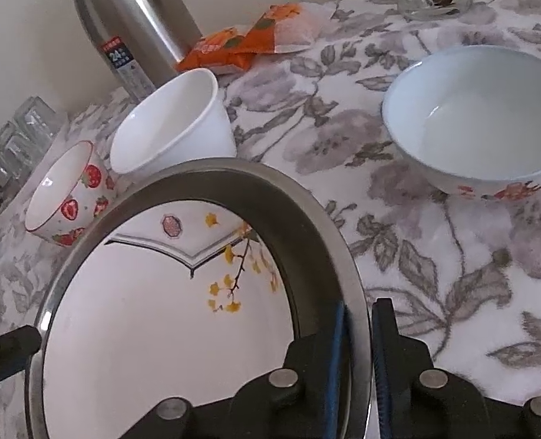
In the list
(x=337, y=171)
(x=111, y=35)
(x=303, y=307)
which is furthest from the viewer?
(x=111, y=35)

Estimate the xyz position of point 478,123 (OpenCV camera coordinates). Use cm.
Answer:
(12.5, -6.0, 18.9)

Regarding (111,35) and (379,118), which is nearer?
(379,118)

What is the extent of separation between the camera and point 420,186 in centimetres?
20.9

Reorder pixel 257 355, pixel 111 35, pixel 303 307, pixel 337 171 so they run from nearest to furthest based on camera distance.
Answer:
pixel 303 307
pixel 257 355
pixel 337 171
pixel 111 35

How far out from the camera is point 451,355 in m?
0.15

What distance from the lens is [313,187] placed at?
0.812 feet

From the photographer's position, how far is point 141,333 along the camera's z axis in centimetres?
20.9

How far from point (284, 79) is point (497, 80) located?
21.2 cm

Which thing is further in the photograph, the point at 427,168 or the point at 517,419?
the point at 427,168

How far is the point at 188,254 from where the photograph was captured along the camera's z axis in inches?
8.09

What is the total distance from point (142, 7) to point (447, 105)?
1.162ft

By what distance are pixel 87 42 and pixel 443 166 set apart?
2.118 feet

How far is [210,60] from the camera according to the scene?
1.283 ft

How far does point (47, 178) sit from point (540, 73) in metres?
0.47

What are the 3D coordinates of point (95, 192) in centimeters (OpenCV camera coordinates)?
(-17.3, -2.5, 32.4)

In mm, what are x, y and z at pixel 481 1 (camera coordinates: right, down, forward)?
(220, -246, 297)

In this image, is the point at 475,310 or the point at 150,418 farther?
the point at 475,310

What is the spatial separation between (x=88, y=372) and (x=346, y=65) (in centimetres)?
32.9

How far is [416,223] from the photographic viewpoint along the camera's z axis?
0.644 feet

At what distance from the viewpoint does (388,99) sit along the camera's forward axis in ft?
0.61

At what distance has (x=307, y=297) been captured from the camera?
0.14 metres

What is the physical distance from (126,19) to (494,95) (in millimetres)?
387
